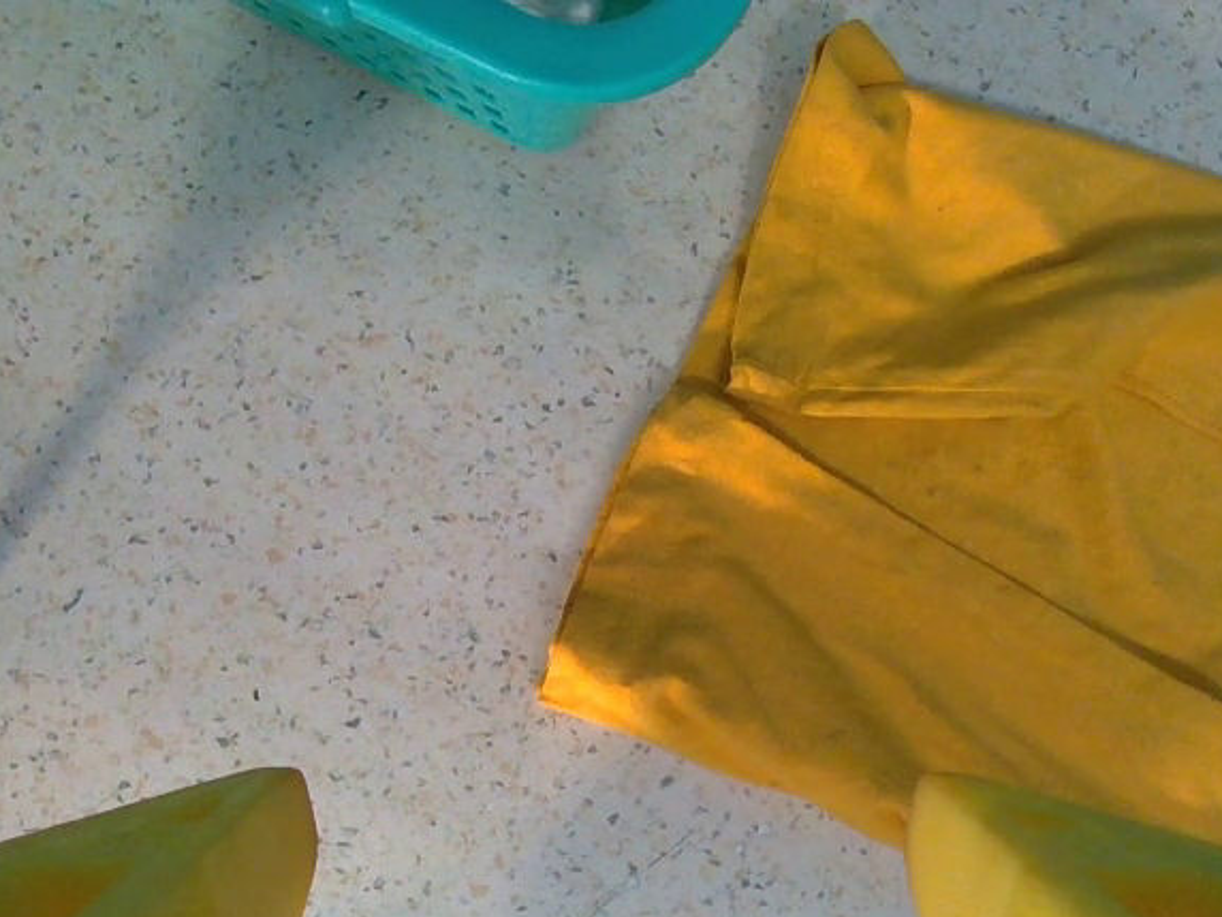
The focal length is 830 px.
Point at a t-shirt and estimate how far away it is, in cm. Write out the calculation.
Pixel: (938, 537)
Edges: (878, 837), (1152, 159)
Size in pixels = sqrt((1152 - 878)^2 + (837 - 159)^2) = 731 px
Physical size ≈ 22.1 cm
Distance from the camera = focal length * physical size / size in pixels = 830 * 22.1 / 731 = 25.1 cm
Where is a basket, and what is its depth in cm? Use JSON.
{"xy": [535, 52], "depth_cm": 14.6}
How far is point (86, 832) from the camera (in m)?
0.074
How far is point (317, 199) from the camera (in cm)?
24.6
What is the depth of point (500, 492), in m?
0.244
